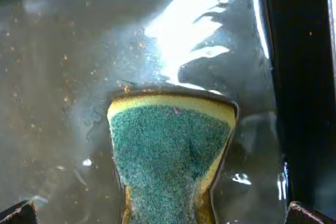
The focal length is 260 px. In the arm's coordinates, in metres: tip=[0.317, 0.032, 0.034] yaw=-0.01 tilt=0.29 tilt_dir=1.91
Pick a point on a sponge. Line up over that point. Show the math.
Sponge: at (170, 169)
Going straight down, the gripper lands at: (161, 208)
Error right in the image ≈ 0.003 m
Error up in the image ≈ 0.014 m
Image right, in the arm's axes = (cos(yaw), sin(yaw)) = (cos(-0.01), sin(-0.01)) = (1.000, -0.010)
Image up, in the arm's axes = (-sin(yaw), cos(yaw)) = (0.010, 1.000)
Move = error right × image right + error up × image up = 0.003 × (1.000, -0.010) + 0.014 × (0.010, 1.000) = (0.003, 0.014) m
Target = tip + move = (0.317, 0.032) + (0.003, 0.014) = (0.320, 0.046) m
Length of the move = √(0.003² + 0.014²) = 0.014 m
Lined up before the move (within 0.02 m)? 0.014 < 0.02, so yes
